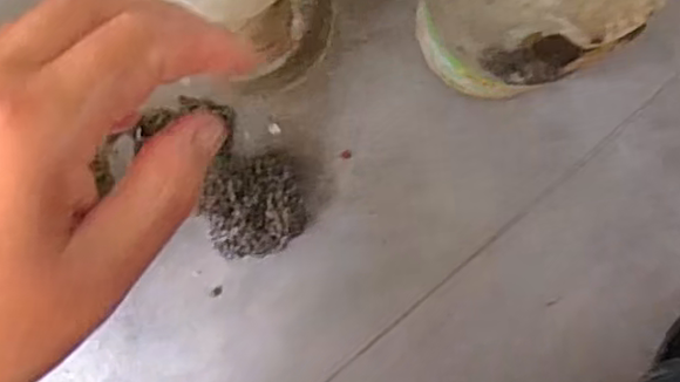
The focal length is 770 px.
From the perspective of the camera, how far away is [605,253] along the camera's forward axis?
571mm

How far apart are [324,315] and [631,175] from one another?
25.3 cm

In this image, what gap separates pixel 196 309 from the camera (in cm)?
58.2

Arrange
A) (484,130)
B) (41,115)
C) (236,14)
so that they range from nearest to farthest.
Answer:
(41,115)
(236,14)
(484,130)

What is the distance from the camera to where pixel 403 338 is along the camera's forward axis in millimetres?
585

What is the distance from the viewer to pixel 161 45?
0.701ft

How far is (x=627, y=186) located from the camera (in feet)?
1.871

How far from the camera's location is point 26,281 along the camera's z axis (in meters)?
0.196

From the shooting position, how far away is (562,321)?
0.571 metres

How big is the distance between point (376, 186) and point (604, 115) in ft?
0.580

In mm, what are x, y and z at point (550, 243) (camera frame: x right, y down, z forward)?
(157, 39, 569)

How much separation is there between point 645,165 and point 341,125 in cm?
22.8

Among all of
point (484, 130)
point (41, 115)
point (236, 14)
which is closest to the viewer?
point (41, 115)

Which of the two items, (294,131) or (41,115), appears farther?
(294,131)

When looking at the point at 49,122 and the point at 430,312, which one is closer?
the point at 49,122

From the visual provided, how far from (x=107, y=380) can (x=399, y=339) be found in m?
0.228

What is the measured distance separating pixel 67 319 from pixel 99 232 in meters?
0.025

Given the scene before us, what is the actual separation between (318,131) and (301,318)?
14.2 cm

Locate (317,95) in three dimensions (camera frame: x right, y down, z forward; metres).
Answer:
(-0.017, -0.071, 0.570)

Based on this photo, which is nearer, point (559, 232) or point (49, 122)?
point (49, 122)

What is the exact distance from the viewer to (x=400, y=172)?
22.68 inches

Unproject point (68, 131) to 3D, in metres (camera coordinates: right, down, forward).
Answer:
(-0.070, -0.015, 0.198)

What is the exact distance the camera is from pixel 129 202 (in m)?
0.215
